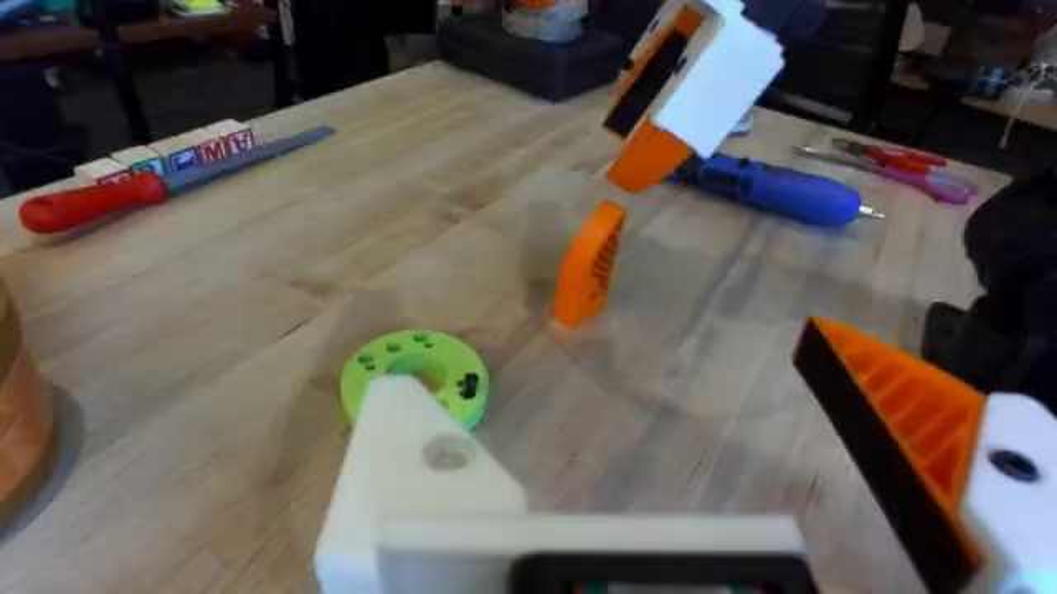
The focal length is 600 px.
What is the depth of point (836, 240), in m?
0.592
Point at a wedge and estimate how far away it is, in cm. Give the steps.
Location: (587, 266)
Opposite edges: (572, 327), (601, 201)
Size in the image = √((601 − 572)² + (327 − 201)²) = 129 px
Actual size ≈ 9.4 cm
Distance from the camera = focal length × actual size ÷ size in the image = 600 × 9.4 ÷ 129 = 43.7 cm
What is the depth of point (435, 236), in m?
0.527
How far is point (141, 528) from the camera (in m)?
0.295
